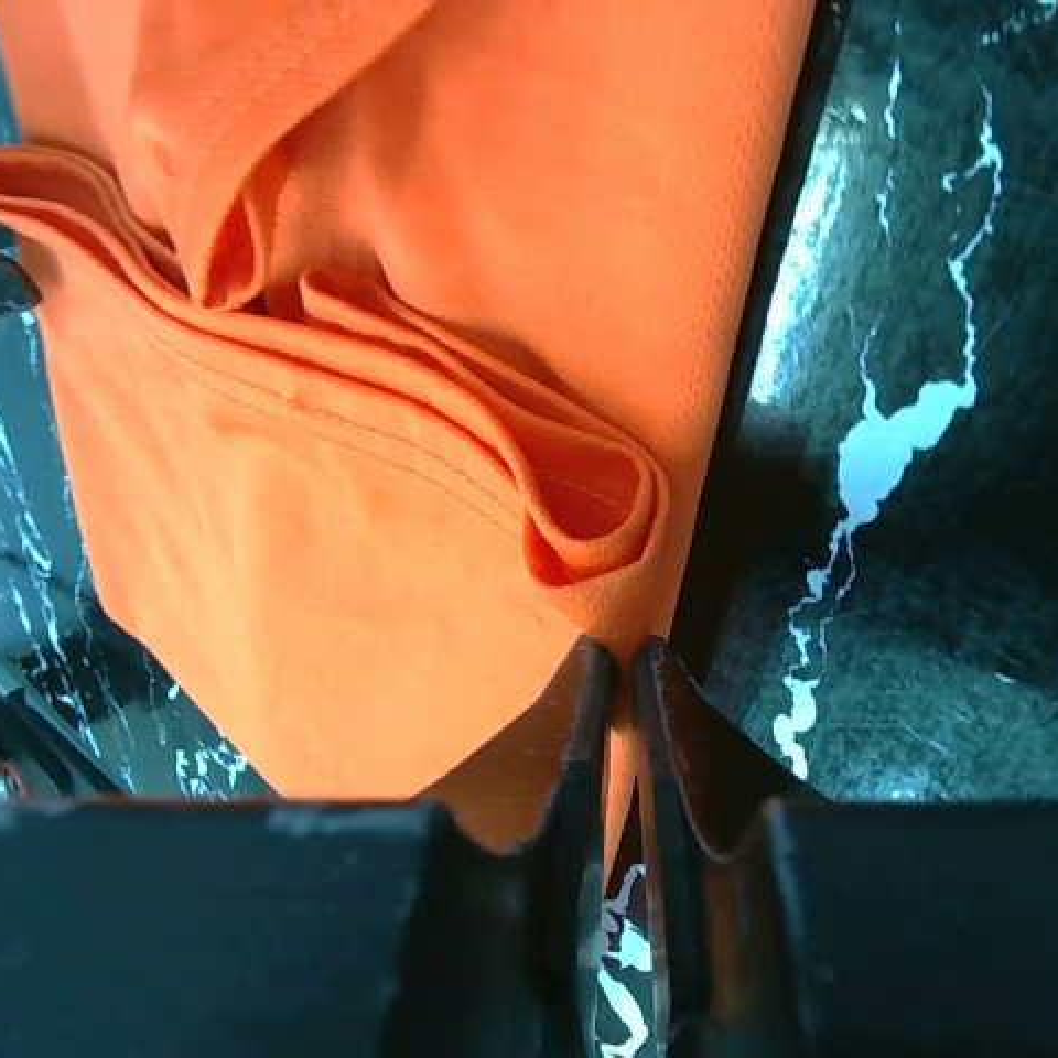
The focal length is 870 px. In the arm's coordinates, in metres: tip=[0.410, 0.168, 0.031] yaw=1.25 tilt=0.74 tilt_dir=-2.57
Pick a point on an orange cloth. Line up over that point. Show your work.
Orange cloth: pixel (389, 270)
Where the gripper would land: (620, 650)
Error right in the picture: about -0.061 m
Error up in the picture: about 0.058 m
Picture right, in the arm's axes = (cos(yaw), sin(yaw)) = (cos(1.25), sin(1.25)) = (0.315, 0.949)
Picture up, in the arm's axes = (-sin(yaw), cos(yaw)) = (-0.949, 0.315)
Move = error right * picture right + error up * picture up = -0.061 * (0.315, 0.949) + 0.058 * (-0.949, 0.315) = (-0.074, -0.040) m
Goal = tip + move = (0.410, 0.168) + (-0.074, -0.040) = (0.336, 0.128) m
Distance to move = sqrt((-0.074)^2 + (-0.040)^2) = 0.084 m
Lined up before moving (within 0.02 m)? 0.084 >= 0.02, so no
